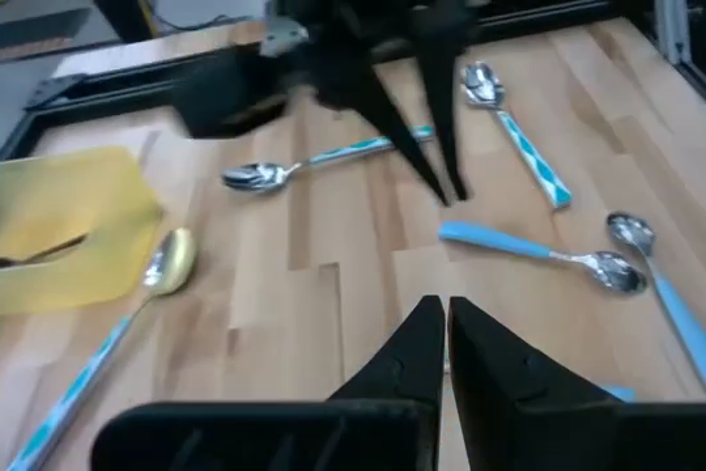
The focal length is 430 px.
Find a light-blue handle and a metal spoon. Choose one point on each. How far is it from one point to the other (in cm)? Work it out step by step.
Light-blue handle: at (554, 189), depth ≈ 34.8 cm
Metal spoon: at (613, 272), depth ≈ 30.3 cm
Difference across the image ≈ 7.1 cm
Depth difference = 34.8 - 30.3 = 4.5 cm
Total distance = √(difference across the image² + depth difference²) = √(7.1² + 4.5²) = 8.4 cm
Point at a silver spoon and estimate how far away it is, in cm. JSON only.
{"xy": [262, 177], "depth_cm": 39.3}
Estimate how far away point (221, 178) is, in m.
0.423
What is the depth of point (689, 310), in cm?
28.3
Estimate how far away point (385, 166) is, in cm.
40.2
